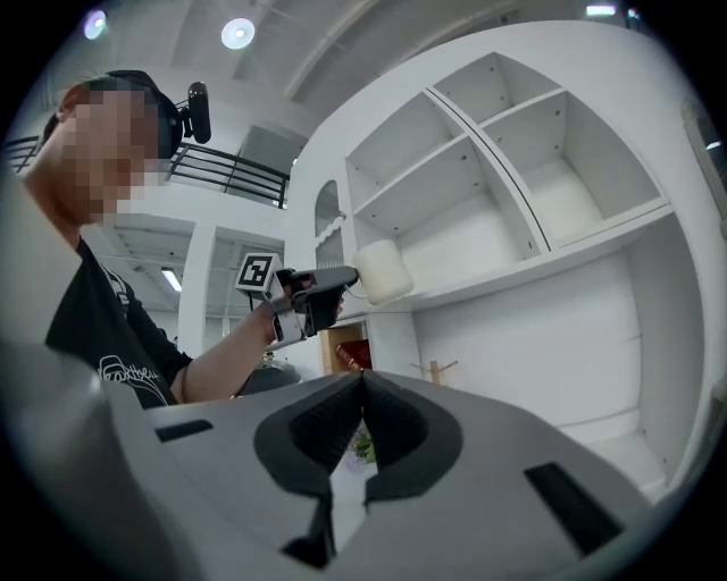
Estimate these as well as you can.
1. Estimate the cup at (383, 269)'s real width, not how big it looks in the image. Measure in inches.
Approximately 3.3 inches
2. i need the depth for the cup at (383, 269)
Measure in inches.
Approximately 11.2 inches
